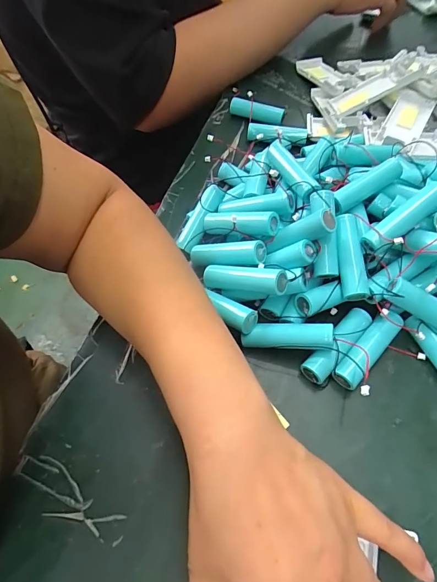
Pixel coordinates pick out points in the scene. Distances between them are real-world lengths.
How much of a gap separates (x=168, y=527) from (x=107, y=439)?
0.224 ft

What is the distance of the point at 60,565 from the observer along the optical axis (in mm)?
205

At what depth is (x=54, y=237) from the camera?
0.235 metres

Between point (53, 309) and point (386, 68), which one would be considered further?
point (53, 309)

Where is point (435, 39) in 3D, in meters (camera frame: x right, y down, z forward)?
(0.331, -0.385, 0.537)

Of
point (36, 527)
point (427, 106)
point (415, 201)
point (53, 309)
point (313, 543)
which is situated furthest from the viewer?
point (53, 309)

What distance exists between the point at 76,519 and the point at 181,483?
0.067 m

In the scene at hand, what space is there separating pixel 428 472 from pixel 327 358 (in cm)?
9.2

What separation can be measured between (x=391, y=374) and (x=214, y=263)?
15.7 centimetres

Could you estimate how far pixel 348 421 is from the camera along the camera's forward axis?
24.6 centimetres

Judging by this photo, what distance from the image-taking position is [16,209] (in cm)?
19.2

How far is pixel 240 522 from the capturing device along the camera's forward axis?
15.2cm

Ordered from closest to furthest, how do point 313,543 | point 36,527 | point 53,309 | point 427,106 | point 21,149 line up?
point 313,543
point 21,149
point 36,527
point 427,106
point 53,309

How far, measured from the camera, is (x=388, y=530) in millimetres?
175

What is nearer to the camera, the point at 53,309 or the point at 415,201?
the point at 415,201

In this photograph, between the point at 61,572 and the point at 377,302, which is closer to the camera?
the point at 61,572

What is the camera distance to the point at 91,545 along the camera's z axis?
0.689 ft

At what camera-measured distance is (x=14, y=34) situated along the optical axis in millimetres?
508

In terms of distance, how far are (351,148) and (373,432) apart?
0.244m

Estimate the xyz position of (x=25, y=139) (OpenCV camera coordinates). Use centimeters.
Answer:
(-10.5, -8.2, 19.1)

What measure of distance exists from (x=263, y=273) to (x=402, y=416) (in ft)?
0.451

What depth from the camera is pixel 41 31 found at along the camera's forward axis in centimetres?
43.6

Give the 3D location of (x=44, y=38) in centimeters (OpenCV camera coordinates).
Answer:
(-21.9, -31.9, 44.3)
